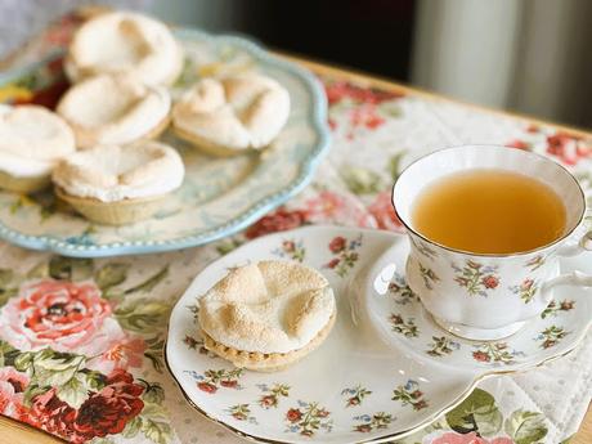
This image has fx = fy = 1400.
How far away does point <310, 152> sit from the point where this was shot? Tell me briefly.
About 80.6 cm.
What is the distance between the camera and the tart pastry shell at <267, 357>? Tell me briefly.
About 65.4 cm from the camera.
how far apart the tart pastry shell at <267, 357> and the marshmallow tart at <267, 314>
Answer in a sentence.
It's about 2.3 cm.
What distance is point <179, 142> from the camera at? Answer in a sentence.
It's about 83.6 cm away.
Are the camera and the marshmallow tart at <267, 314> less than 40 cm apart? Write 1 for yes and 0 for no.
0
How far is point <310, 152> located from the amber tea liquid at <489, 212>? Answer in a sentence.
I'd say 15.5 cm.
